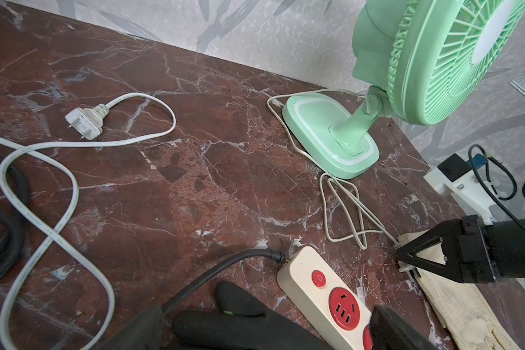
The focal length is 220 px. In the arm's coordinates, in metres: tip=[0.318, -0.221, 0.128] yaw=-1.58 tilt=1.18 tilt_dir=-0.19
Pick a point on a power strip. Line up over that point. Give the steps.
Power strip: at (319, 304)
Going straight down, the gripper lands at: (212, 347)
Offset right in the picture ≈ 0.096 m
Offset up in the picture ≈ 0.034 m
Picture right, in the arm's axes = (cos(yaw), sin(yaw)) = (cos(-1.58), sin(-1.58)) = (-0.009, -1.000)
Picture up, in the arm's axes = (-sin(yaw), cos(yaw)) = (1.000, -0.009)
Move = offset right · picture right + offset up · picture up = 0.096 · (-0.009, -1.000) + 0.034 · (1.000, -0.009) = (0.033, -0.096) m
New position = tip + move = (0.318, -0.221) + (0.033, -0.096) = (0.351, -0.317) m
Distance to move = √(0.033² + (-0.096)²) = 0.102 m
Lined up before moving (within 0.02 m)? 0.102 ≥ 0.02, so no
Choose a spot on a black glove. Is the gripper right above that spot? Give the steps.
Black glove: at (242, 348)
Going straight down, the gripper lands at: (212, 347)
Offset right in the picture ≈ 0.025 m
Offset up in the picture ≈ 0.000 m
Picture right, in the arm's axes = (cos(yaw), sin(yaw)) = (cos(-1.58), sin(-1.58)) = (-0.009, -1.000)
Picture up, in the arm's axes = (-sin(yaw), cos(yaw)) = (1.000, -0.009)
Move = offset right · picture right + offset up · picture up = 0.025 · (-0.009, -1.000) + 0.000 · (1.000, -0.009) = (0.000, -0.025) m
New position = tip + move = (0.318, -0.221) + (0.000, -0.025) = (0.318, -0.246) m
Distance to move = √(0.000² + (-0.025)²) = 0.025 m
Lined up (within 0.02 m)? 0.025 ≥ 0.02, so no
